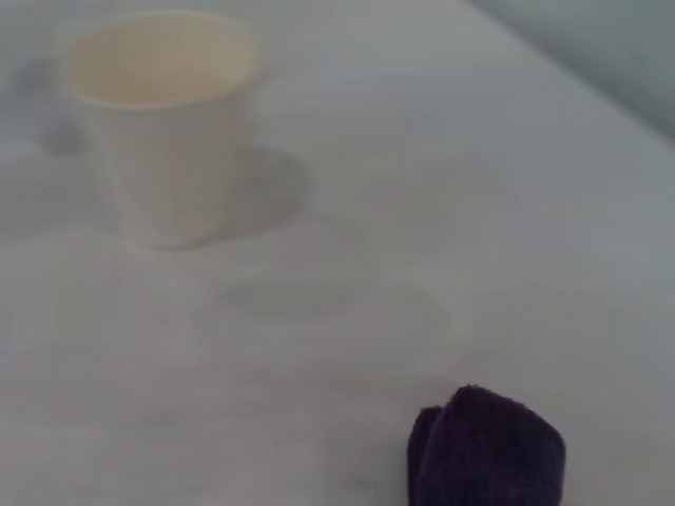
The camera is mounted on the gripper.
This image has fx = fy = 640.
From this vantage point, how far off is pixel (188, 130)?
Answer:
27.8 cm
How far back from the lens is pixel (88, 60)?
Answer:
28.3 cm
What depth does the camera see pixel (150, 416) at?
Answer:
27.1 cm
